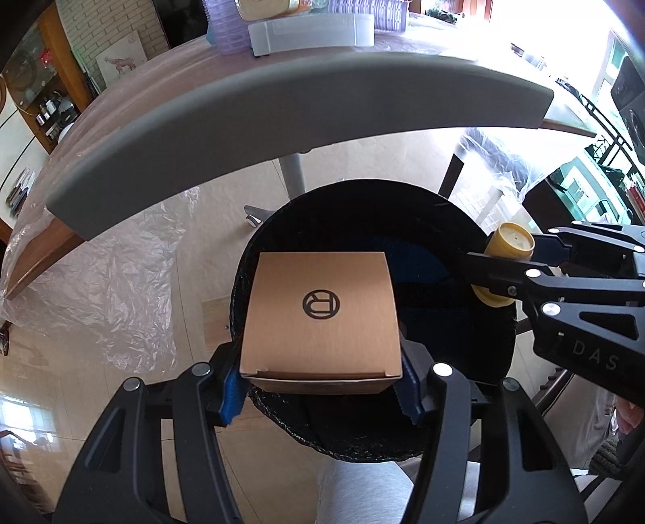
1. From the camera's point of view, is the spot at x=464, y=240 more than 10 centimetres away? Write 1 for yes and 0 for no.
1
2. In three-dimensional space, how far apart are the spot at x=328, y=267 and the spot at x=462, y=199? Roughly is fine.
121 centimetres.
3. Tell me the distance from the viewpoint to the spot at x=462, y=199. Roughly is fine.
104 centimetres.
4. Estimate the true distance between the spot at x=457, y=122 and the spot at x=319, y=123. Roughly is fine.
7 centimetres.
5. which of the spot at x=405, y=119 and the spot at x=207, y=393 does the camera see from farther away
The spot at x=405, y=119.
